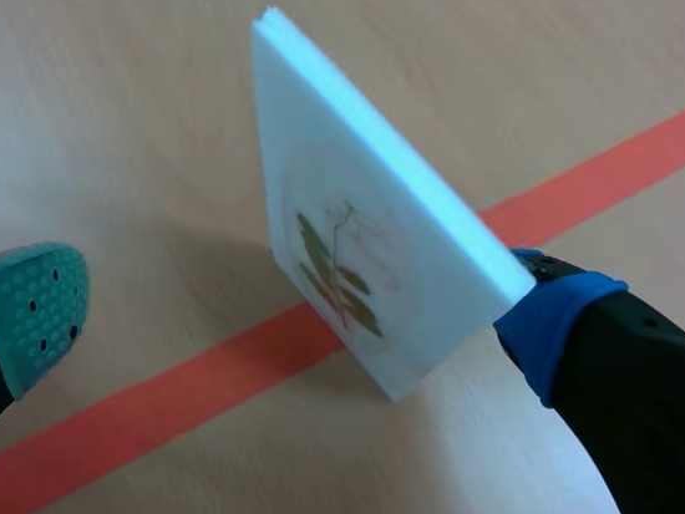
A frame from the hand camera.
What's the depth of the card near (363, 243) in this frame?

Estimated at 9.5 cm.

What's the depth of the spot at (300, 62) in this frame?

Estimated at 7.5 cm.

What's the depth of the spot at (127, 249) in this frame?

Estimated at 17.0 cm.

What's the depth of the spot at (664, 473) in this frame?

Estimated at 6.7 cm.

